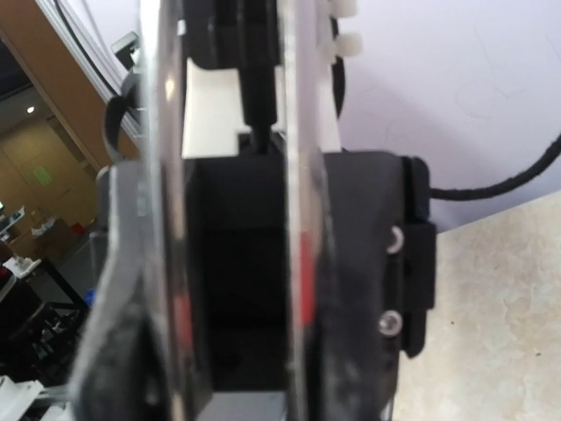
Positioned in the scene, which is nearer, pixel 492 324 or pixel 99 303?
pixel 99 303

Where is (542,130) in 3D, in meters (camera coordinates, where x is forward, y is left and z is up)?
(0.538, -0.354, 0.107)

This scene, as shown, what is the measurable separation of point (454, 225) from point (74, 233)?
14.663ft

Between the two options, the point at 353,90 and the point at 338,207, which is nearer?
the point at 338,207

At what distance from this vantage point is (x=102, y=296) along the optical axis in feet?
0.198

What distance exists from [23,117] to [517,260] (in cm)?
468.8

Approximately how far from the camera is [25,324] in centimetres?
242.9

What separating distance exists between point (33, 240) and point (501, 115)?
4441 millimetres

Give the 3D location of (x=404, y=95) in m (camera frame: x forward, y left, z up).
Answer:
(0.571, -0.170, 0.154)

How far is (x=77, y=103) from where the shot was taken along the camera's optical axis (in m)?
1.439

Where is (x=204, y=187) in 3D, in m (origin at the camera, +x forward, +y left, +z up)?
(0.100, 0.016, 0.005)

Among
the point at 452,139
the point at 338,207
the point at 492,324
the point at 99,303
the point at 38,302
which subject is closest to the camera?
the point at 99,303

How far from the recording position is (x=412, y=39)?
0.530 metres

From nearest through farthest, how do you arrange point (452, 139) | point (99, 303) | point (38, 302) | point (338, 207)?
point (99, 303), point (338, 207), point (452, 139), point (38, 302)

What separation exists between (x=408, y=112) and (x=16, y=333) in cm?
263.7

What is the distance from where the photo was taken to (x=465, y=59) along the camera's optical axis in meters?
0.524

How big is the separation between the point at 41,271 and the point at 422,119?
11.676 ft

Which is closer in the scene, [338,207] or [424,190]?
[338,207]

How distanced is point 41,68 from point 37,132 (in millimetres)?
3260

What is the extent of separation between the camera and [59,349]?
281.5cm

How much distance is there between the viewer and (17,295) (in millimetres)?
2463

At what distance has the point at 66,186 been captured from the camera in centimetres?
437.6

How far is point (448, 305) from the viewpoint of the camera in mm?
480
